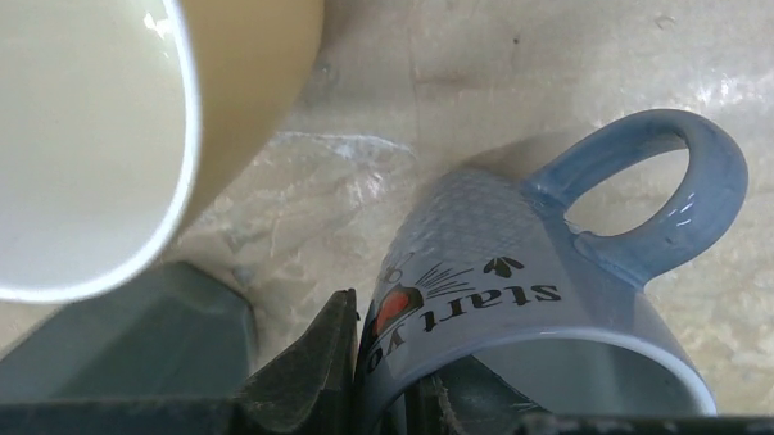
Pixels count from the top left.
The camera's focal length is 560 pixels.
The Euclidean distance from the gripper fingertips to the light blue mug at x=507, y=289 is 6cm.
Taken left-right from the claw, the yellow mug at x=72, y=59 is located 8cm left.
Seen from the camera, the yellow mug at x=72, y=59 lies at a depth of 14cm.
